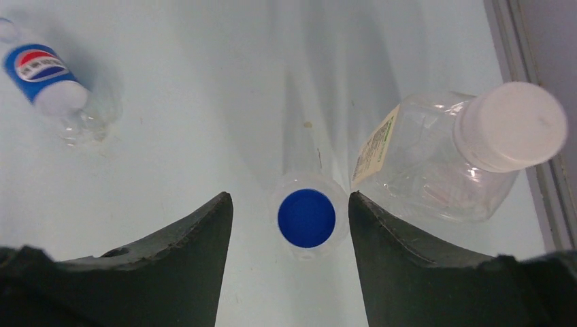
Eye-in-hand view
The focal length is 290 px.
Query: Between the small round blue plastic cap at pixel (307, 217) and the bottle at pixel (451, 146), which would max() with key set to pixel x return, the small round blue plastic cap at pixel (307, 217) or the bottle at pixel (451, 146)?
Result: The bottle.
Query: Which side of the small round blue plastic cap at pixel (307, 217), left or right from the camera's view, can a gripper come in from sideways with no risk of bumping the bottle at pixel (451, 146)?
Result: Left.
